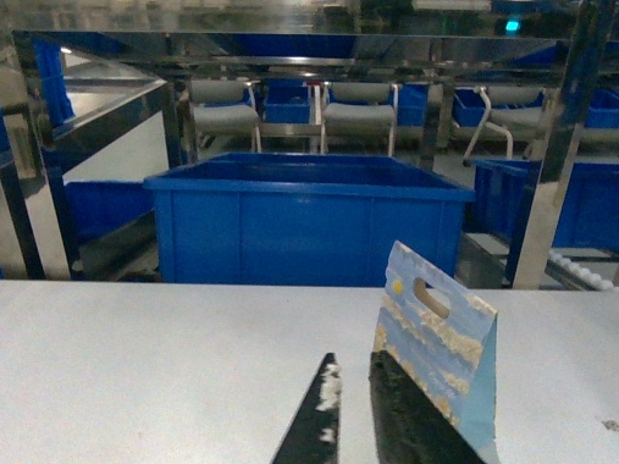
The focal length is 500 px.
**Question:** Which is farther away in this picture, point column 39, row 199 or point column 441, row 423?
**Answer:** point column 39, row 199

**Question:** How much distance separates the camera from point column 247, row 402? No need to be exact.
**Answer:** approx. 47 centimeters

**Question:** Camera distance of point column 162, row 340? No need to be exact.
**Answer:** approx. 56 centimeters

